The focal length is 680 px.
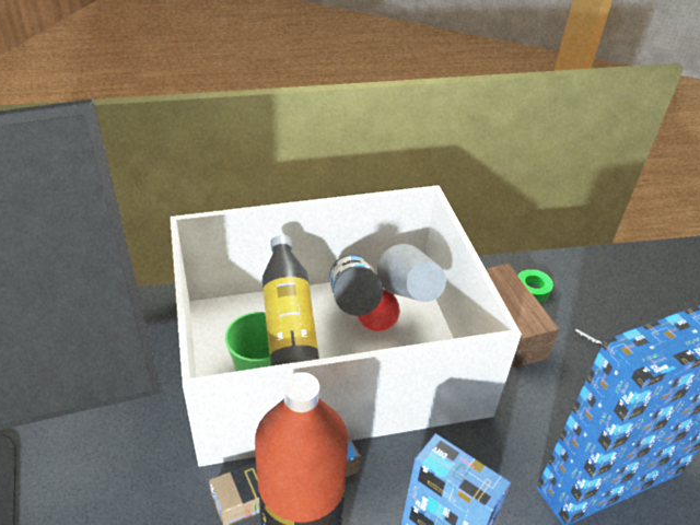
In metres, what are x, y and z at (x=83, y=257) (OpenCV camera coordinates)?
(-0.247, -0.005, 0.621)

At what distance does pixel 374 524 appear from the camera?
0.82m

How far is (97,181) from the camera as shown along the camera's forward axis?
57.3 centimetres

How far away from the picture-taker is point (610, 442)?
0.71 metres

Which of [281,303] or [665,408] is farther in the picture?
[281,303]

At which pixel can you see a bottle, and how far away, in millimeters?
[301, 458], 599 millimeters

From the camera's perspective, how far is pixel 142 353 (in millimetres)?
731

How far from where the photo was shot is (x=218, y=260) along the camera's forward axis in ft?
3.37

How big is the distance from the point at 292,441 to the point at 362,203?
49.4 cm

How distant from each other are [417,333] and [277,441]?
47.6 cm

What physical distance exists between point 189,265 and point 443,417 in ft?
1.41

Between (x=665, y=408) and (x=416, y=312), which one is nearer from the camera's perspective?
(x=665, y=408)

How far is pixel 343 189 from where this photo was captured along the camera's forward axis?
137.8 centimetres

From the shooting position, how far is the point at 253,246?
1025 mm

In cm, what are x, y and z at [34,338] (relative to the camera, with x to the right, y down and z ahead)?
(-31.5, 7.6, 66.6)

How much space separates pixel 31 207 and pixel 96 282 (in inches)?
4.16

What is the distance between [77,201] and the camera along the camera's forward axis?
1.902 feet
